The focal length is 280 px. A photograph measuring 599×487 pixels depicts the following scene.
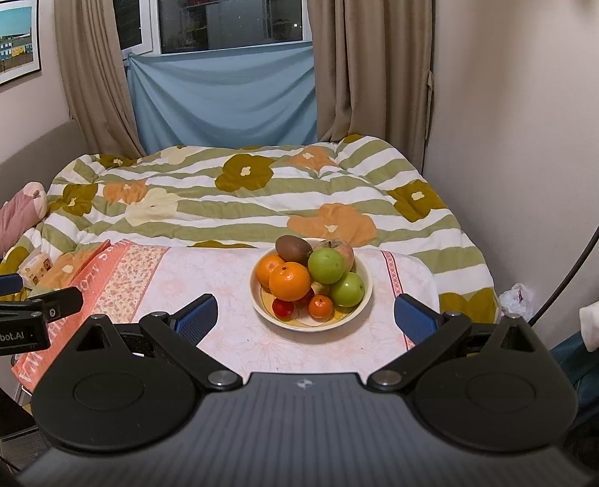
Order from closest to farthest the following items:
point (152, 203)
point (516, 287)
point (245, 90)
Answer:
point (516, 287)
point (152, 203)
point (245, 90)

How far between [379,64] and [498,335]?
138.6 centimetres

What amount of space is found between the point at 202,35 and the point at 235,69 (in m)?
0.31

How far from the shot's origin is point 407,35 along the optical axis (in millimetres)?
1080

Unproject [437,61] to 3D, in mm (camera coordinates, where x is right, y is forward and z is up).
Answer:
(684, 1104, 868)

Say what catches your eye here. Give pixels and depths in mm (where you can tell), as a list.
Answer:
- striped flower quilt [262, 195]: 1010 mm
- small mandarin [320, 305]: 393 mm
- white bag [515, 298]: 694 mm
- red fruit [283, 308]: 399 mm
- cable [573, 274]
- brown kiwi [293, 248]: 430 mm

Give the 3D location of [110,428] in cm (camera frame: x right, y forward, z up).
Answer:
(-3.7, 3.3, -3.7)

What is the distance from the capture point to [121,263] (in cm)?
50.6

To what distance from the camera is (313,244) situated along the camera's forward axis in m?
0.51

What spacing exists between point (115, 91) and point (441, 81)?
177.6 centimetres

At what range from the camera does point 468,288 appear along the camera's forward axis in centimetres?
63.8

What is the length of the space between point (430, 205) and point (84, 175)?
1.59m

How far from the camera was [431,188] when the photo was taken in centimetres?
100.8

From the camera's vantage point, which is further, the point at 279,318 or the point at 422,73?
the point at 422,73

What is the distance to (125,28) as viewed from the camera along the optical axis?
1.08 m

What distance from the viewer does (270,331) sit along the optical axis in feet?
1.30

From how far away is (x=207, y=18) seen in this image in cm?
117.4

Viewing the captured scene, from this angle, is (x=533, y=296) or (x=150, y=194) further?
(x=150, y=194)
